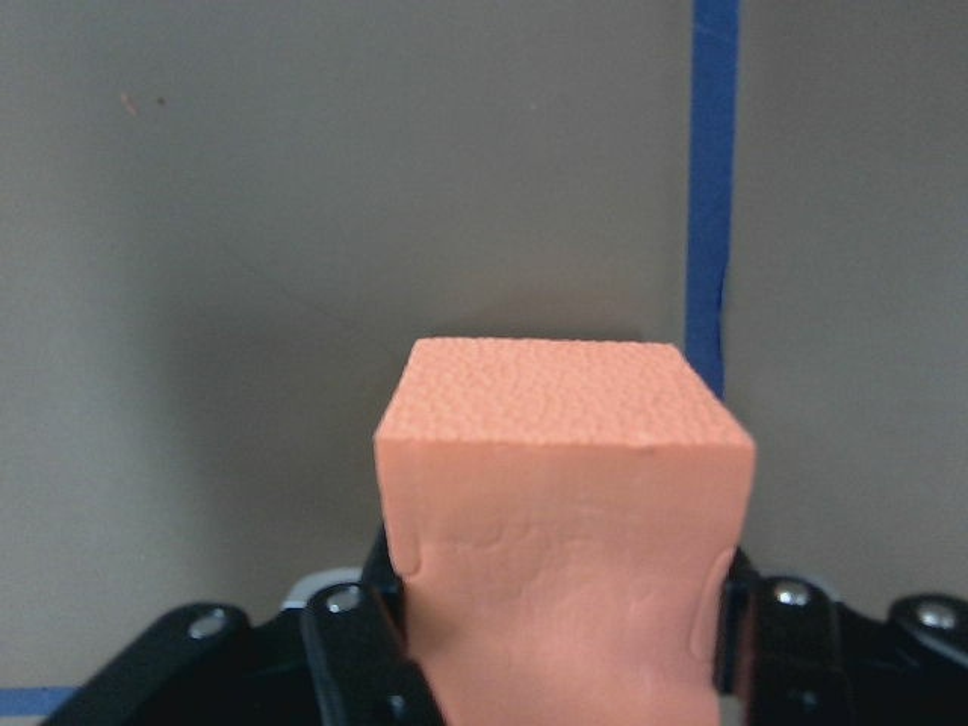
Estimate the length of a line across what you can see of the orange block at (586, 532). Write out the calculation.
Physical span ≈ 5.5 cm
Edge pixels: (387, 532), (738, 532)
Span in pixels = 738 - 387 = 351 px
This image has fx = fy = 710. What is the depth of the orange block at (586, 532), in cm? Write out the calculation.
Distance from the camera = focal length · physical span / span in pixels = 710 · 5.5 / 351 = 11.1 cm
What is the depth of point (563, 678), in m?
0.118
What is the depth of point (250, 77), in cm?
15.4
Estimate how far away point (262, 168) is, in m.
0.159
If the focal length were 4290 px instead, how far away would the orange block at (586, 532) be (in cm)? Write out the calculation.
Distance from the camera = focal length · physical span / span in pixels = 4290 · 5.5 / 351 = 67.2 cm
